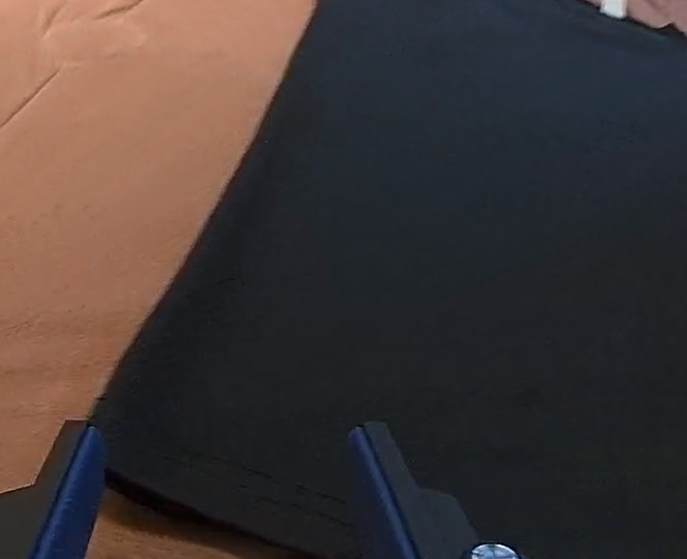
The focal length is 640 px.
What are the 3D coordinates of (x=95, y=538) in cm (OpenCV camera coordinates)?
(-5.5, 6.1, 12.9)

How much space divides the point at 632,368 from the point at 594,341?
0.017 meters

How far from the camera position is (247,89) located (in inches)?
10.98

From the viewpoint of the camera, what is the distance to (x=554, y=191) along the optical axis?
26.3 centimetres

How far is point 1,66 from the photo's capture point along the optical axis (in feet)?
0.826

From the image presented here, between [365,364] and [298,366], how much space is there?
20 millimetres

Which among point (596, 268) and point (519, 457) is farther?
point (596, 268)

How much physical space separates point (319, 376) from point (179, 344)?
3.9 centimetres

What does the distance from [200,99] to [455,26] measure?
186mm

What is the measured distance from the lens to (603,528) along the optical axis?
157 millimetres

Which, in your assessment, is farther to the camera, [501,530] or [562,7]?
[562,7]

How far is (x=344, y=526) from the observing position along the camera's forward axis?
13.8 cm

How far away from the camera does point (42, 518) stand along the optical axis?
0.260 ft

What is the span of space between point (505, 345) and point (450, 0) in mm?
301

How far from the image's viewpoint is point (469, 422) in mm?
171

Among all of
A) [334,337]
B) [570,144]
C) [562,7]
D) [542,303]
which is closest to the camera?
[334,337]

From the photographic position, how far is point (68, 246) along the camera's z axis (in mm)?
189

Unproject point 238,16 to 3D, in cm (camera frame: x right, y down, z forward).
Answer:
(-5.6, -15.0, 33.4)

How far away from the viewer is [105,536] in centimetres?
13.0

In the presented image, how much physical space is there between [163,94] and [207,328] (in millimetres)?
136

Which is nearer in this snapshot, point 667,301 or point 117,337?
point 117,337

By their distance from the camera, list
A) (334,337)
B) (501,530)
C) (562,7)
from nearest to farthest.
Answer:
(501,530), (334,337), (562,7)

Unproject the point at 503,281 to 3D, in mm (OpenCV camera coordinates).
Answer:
(56, 1, 215)
